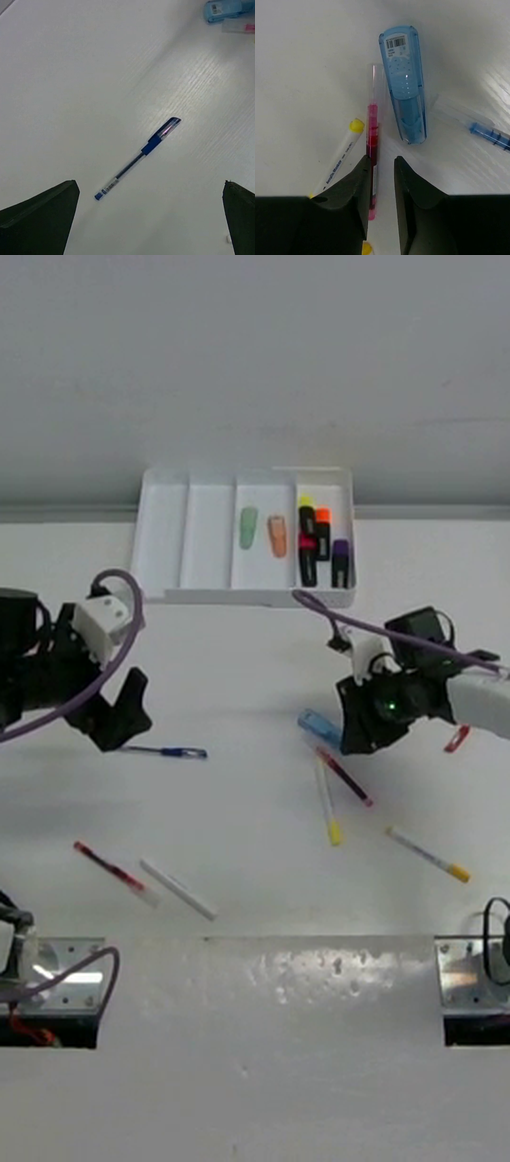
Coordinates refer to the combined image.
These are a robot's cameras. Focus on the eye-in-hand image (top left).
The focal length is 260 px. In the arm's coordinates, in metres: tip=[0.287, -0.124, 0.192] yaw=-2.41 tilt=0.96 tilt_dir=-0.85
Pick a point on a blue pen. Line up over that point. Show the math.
Blue pen: at (137, 157)
Spot straight below the gripper: (153, 183)
Offset right in the picture ≈ -0.019 m
Offset up in the picture ≈ 0.032 m
Picture right, in the arm's axes = (cos(yaw), sin(yaw)) = (cos(-2.41), sin(-2.41)) = (-0.744, -0.668)
Picture up, in the arm's axes = (-sin(yaw), cos(yaw)) = (0.668, -0.744)
Move = offset right × picture right + offset up × picture up = -0.019 × (-0.744, -0.668) + 0.032 × (0.668, -0.744) = (0.036, -0.011) m
Goal = tip + move = (0.287, -0.124) + (0.036, -0.011) = (0.323, -0.135) m
Length of the move = √(0.036² + (-0.011)²) = 0.038 m
Already lined up (within 0.02 m)? 0.038 ≥ 0.02, so no
